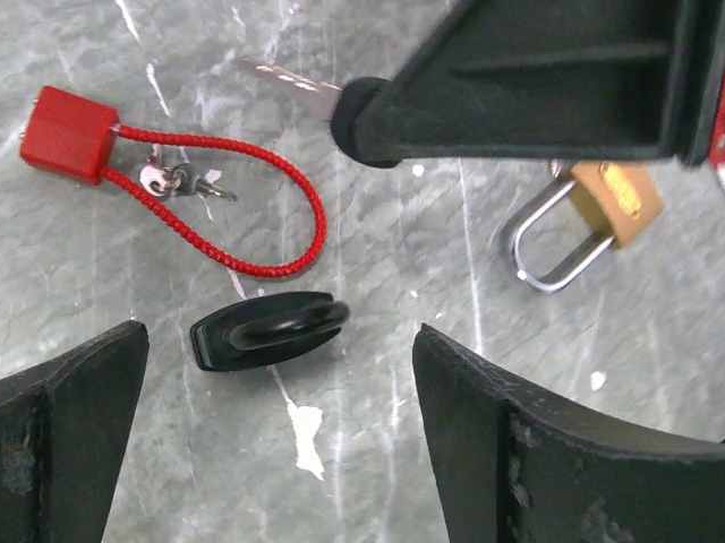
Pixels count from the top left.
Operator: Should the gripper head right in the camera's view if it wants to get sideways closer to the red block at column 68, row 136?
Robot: no
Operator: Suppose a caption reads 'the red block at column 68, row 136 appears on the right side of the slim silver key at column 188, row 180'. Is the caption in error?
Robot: yes
